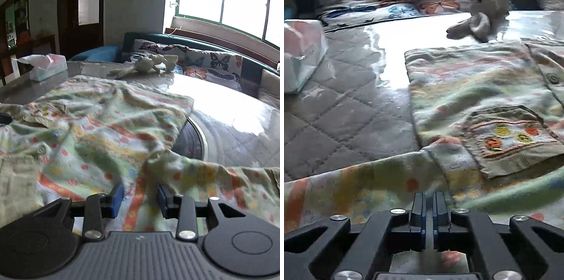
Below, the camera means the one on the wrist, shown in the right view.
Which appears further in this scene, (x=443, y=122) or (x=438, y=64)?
(x=438, y=64)

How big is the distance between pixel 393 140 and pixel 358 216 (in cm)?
7.9

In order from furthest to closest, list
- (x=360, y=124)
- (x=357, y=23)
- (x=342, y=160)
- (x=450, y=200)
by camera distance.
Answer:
(x=357, y=23) → (x=360, y=124) → (x=342, y=160) → (x=450, y=200)

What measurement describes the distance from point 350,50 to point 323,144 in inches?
8.17

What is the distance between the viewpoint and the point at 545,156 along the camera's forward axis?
18.8 cm

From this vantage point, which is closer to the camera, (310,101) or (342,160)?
(342,160)

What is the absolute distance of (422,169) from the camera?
0.18 metres

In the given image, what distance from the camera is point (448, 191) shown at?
0.18m

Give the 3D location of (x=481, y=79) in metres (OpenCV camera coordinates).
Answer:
(0.061, -0.064, 0.279)

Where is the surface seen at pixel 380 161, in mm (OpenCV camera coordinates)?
(-31, 15, 190)

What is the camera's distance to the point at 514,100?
254 mm

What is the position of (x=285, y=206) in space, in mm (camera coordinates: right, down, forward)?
(-98, 47, 173)

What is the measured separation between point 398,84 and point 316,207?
0.17 metres

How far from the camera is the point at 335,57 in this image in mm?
375

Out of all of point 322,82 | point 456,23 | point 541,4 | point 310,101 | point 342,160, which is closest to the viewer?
point 342,160

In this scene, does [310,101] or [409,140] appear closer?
[409,140]

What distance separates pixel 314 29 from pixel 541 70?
310mm

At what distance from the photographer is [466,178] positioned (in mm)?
184

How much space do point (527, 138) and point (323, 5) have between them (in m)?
1.61

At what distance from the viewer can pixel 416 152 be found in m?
0.19

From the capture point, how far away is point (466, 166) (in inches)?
7.43

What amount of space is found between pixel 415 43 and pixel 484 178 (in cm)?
26.6

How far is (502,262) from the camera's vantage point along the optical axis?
6.7 centimetres
